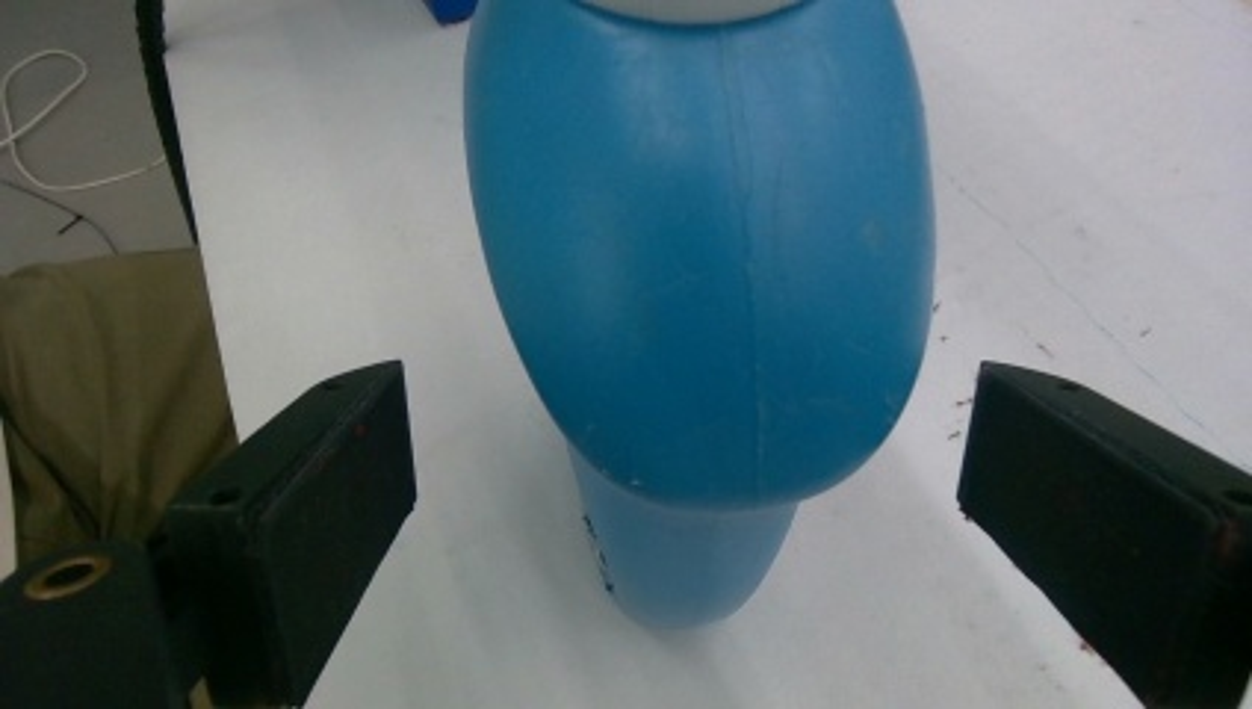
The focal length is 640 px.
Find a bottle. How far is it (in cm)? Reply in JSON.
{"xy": [710, 296], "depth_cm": 5.8}
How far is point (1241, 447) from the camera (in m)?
0.213
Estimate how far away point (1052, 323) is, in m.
0.237
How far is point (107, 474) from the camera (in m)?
0.346
